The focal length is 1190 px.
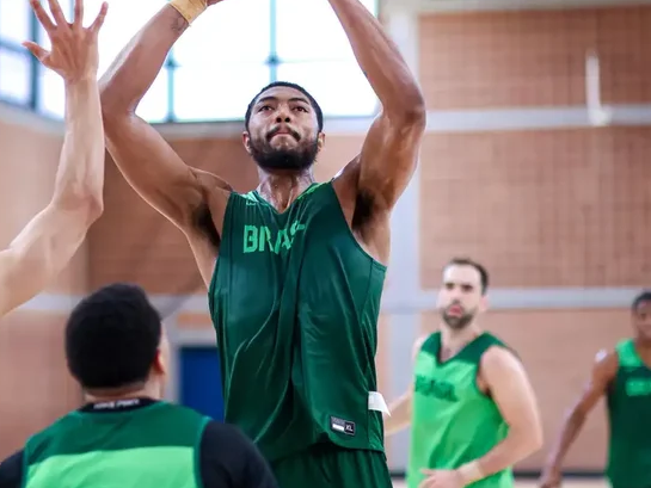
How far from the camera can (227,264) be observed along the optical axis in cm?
313

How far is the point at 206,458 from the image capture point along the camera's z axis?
2.20 m

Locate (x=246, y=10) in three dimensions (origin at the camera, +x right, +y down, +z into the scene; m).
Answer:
(-1.06, -3.15, 16.07)

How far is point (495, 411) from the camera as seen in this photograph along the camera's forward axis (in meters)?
5.70

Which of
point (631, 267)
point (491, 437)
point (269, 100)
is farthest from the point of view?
point (631, 267)

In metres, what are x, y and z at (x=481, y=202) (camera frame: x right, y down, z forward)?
(2.08, -0.56, 15.84)

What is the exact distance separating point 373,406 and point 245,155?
43.4 feet

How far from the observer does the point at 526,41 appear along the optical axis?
1596 cm

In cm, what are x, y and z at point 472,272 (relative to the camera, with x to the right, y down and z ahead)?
(75, 15, 611)

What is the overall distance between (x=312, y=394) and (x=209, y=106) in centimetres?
1362

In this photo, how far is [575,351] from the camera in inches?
615

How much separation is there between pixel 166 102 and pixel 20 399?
4.49m

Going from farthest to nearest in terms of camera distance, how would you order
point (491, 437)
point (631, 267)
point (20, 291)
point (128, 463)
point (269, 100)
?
1. point (631, 267)
2. point (491, 437)
3. point (269, 100)
4. point (20, 291)
5. point (128, 463)

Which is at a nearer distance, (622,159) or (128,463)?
(128,463)

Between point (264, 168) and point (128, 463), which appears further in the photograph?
point (264, 168)

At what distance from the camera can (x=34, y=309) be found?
14845mm

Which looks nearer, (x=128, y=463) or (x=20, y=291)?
(x=128, y=463)

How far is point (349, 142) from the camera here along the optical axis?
15.9 metres

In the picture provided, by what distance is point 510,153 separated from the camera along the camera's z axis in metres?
15.9

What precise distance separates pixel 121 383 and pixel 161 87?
46.8 feet

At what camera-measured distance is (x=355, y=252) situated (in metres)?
3.10

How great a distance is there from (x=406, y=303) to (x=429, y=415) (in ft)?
33.2

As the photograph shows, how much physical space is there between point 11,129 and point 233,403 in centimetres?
1223
